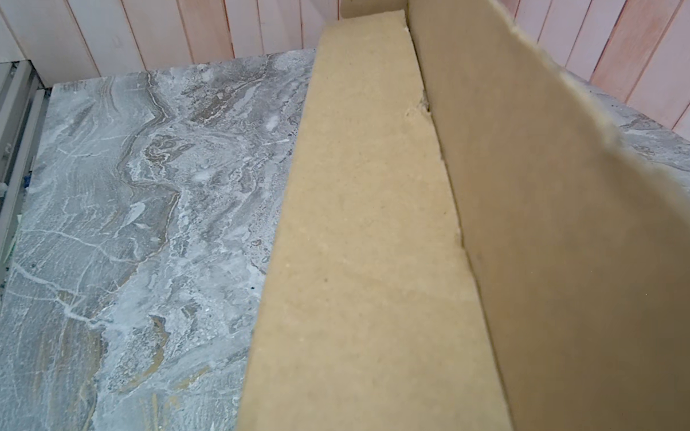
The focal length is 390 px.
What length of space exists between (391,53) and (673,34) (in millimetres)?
490

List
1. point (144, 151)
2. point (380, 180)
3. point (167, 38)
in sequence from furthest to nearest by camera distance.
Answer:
point (167, 38) > point (144, 151) > point (380, 180)

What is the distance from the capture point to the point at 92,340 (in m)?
0.27

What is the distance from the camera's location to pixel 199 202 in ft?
1.22

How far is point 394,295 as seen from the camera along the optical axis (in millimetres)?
80

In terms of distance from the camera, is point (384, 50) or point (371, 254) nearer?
point (371, 254)

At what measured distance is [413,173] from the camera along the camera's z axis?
110 millimetres

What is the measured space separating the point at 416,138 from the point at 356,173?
0.03 metres

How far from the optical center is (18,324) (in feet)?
0.93

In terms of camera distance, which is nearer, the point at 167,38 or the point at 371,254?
the point at 371,254

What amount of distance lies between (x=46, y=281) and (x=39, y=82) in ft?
1.39

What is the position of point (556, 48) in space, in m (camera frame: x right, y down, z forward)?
(0.341, -0.251, 0.609)

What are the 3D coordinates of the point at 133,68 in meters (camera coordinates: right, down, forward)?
(-0.323, -0.212, 0.631)

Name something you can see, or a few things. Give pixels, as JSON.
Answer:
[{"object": "paper box", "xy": [622, 403]}]

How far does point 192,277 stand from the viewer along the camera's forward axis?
0.31 meters

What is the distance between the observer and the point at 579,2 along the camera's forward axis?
56.0 cm

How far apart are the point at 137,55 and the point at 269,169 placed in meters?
0.37

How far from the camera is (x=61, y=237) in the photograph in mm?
341
